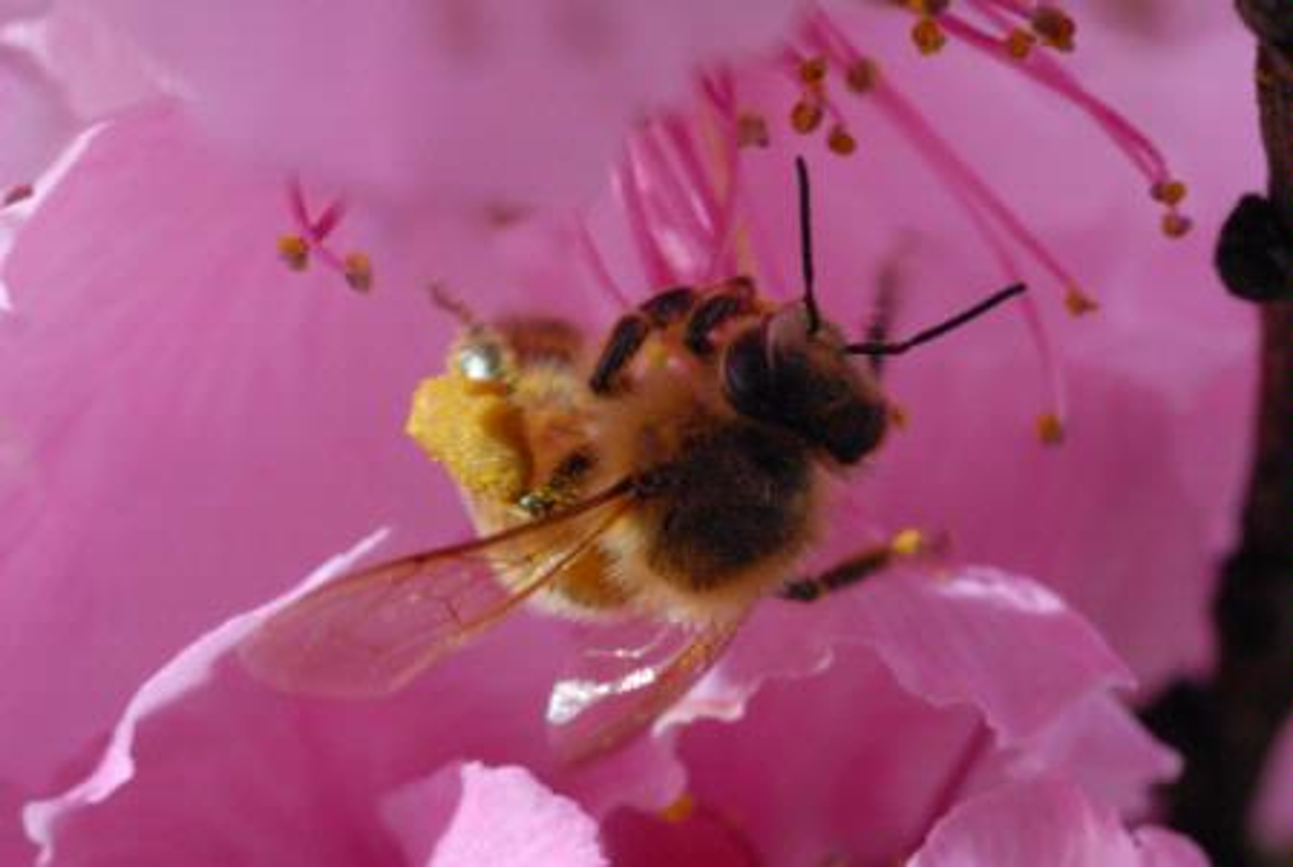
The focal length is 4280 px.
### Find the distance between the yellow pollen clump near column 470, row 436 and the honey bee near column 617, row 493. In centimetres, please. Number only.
0.4

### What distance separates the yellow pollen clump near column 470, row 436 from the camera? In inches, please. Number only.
3.6

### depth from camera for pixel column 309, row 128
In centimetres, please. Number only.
7.3

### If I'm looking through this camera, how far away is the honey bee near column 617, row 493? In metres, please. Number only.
0.090

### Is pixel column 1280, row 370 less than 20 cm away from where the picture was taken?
Yes.

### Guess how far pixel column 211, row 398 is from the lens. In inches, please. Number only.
3.8

